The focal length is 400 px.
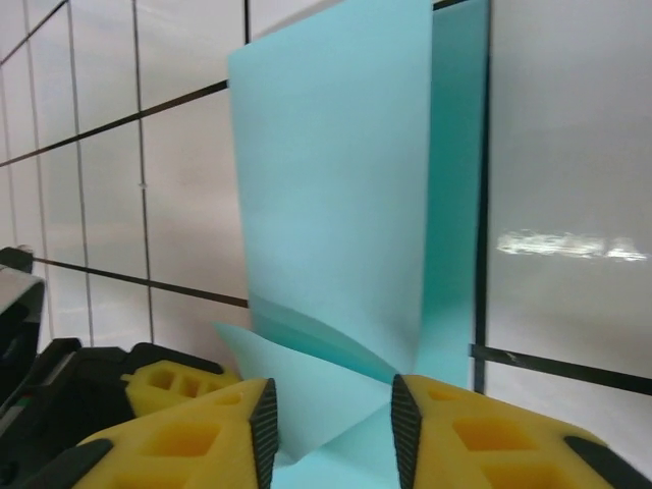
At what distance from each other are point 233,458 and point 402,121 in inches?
4.13

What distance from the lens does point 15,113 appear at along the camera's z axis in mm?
399

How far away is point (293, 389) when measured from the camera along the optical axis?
165mm

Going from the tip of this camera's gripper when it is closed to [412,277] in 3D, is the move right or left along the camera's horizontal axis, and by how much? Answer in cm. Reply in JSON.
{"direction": "right", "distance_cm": 2.6}

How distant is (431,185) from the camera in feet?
0.402

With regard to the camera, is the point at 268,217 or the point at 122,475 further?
the point at 268,217

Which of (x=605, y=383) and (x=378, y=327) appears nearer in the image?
(x=605, y=383)

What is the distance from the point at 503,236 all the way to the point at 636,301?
0.108ft

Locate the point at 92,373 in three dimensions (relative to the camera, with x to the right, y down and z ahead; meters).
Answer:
(-0.090, 0.048, 0.154)

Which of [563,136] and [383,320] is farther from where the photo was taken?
[383,320]

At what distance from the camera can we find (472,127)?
113 mm

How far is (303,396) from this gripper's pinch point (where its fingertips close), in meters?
0.074

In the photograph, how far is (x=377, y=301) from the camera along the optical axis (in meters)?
0.138

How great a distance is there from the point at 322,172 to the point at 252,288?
6.4 centimetres

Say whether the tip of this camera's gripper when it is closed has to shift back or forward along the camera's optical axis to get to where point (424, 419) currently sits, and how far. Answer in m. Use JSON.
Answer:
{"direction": "back", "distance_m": 0.025}

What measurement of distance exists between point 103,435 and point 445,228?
0.098 m

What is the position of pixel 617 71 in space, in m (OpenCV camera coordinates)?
(0.067, -0.041, 0.091)

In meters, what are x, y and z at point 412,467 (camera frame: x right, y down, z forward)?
(0.016, 0.040, 0.073)

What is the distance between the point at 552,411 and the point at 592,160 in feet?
0.214

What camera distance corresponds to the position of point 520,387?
0.111 metres

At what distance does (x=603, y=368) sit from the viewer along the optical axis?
9.8 cm

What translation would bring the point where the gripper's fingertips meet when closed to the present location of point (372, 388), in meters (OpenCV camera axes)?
(0.014, 0.015, 0.049)

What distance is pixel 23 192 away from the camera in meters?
0.402

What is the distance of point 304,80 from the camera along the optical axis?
0.150 meters

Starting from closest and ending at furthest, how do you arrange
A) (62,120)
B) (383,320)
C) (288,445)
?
(383,320) < (288,445) < (62,120)

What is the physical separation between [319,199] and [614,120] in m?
0.091

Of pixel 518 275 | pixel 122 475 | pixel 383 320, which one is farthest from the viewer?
pixel 383 320
